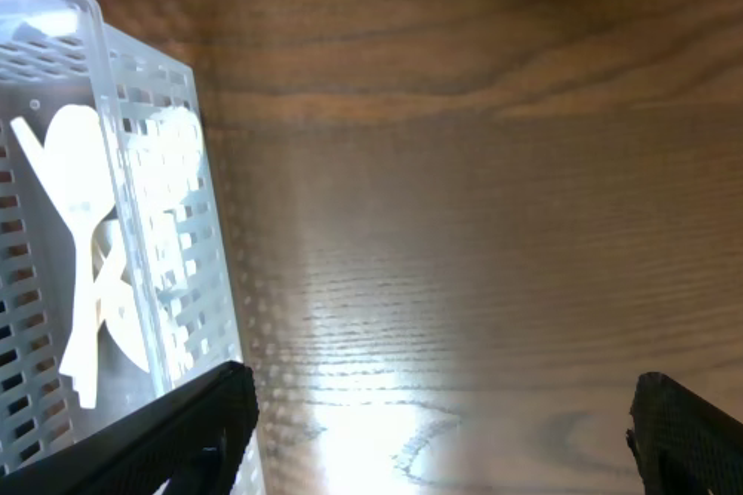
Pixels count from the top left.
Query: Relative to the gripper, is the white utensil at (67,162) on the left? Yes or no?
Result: yes
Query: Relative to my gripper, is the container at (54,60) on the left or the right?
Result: left
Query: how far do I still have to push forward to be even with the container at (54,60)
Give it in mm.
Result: 161 mm
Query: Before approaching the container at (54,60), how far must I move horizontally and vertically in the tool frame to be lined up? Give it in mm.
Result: left by 181 mm, up by 51 mm
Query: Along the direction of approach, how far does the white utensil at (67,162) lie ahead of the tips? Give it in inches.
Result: 6.7 in
